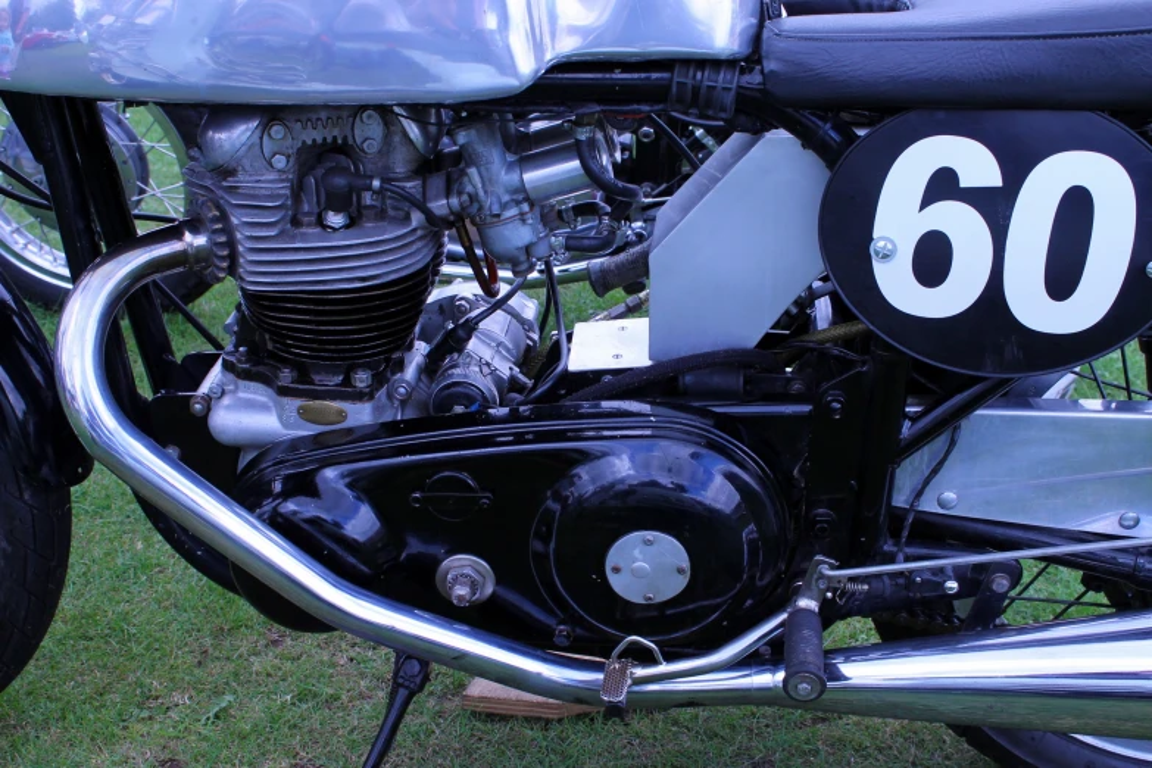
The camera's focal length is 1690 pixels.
What's the distance to the white number on plate at (1020, 233) from the camera position?
4.4 ft
In terms of distance to the camera, which is greater: point (13, 61) or the motorcycle engine at (384, 364)?
The motorcycle engine at (384, 364)
Find the depth of the foot peg at (806, 637).
4.5 ft
Kindly provide the distance between the foot peg at (806, 637) and the white number on plate at (1020, 233).
1.2 ft
